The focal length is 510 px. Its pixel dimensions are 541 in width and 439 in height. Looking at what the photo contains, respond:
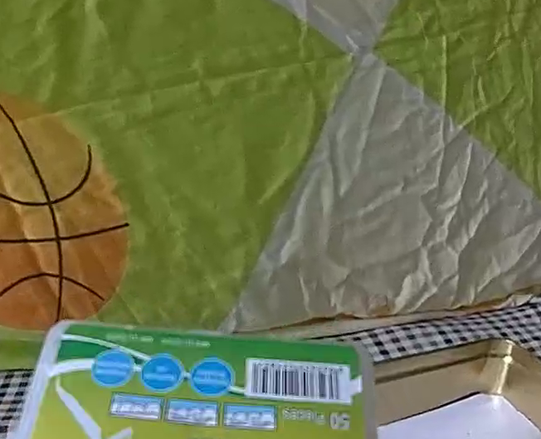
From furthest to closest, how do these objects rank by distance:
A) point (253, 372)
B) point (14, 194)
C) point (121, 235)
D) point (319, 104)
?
1. point (319, 104)
2. point (121, 235)
3. point (14, 194)
4. point (253, 372)

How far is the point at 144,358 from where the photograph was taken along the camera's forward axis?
0.347 feet

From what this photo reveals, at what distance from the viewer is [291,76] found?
0.322 meters

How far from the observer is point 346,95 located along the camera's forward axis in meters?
0.337

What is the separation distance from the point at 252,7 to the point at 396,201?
0.168 metres

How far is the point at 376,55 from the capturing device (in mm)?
338

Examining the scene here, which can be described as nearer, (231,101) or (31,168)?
(31,168)

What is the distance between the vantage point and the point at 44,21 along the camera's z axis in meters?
0.261

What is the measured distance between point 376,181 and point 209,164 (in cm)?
12.1

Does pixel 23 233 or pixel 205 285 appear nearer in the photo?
pixel 23 233

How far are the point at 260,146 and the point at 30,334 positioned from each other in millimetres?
198

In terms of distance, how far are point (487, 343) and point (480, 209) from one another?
0.462 ft

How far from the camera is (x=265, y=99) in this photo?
0.319m

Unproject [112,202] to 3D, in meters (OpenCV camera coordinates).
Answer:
(-0.095, -0.012, 0.299)

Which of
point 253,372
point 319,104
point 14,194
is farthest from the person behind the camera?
point 319,104

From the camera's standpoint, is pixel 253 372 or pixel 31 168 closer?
pixel 253 372

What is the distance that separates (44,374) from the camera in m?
0.099

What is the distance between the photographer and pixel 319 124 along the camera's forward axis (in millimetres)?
335

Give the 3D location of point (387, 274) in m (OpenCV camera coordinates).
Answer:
(0.090, 0.040, 0.384)

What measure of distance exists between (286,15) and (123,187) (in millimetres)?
152

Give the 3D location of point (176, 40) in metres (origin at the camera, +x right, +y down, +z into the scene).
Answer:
(-0.053, -0.110, 0.292)

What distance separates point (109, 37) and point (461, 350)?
27.7 cm

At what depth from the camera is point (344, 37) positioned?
12.91 inches
